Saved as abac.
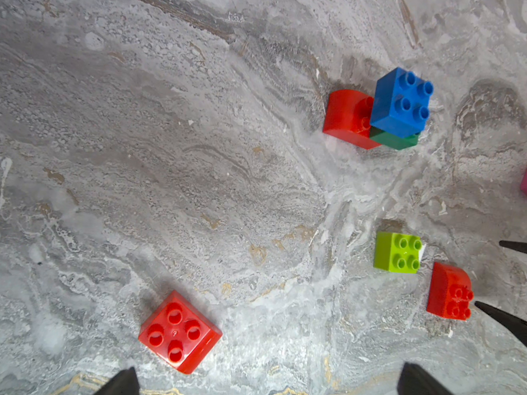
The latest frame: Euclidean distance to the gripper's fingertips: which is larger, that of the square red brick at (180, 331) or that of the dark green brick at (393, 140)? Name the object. the dark green brick
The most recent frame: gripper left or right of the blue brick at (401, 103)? left
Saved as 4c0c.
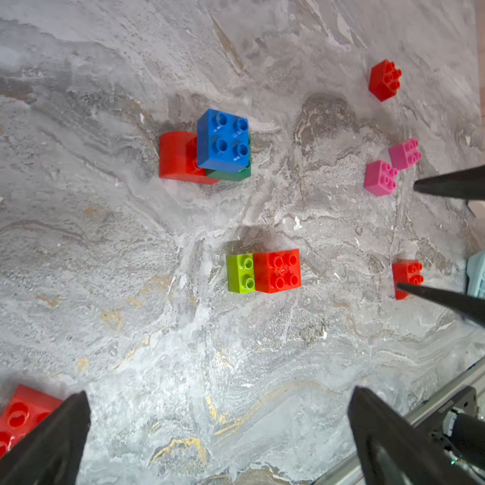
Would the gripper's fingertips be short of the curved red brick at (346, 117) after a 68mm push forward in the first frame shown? yep
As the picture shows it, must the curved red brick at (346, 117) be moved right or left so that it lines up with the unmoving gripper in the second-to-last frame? left
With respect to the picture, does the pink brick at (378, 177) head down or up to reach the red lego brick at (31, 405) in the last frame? down
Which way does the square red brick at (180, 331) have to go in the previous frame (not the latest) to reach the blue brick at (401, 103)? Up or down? up
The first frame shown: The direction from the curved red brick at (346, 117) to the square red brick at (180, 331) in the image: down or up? down
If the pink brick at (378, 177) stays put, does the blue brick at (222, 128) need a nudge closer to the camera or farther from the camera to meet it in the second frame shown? farther
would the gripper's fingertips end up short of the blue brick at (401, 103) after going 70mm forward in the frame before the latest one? yep
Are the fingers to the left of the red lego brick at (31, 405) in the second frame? nope
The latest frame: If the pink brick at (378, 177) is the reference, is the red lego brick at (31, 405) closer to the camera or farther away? closer
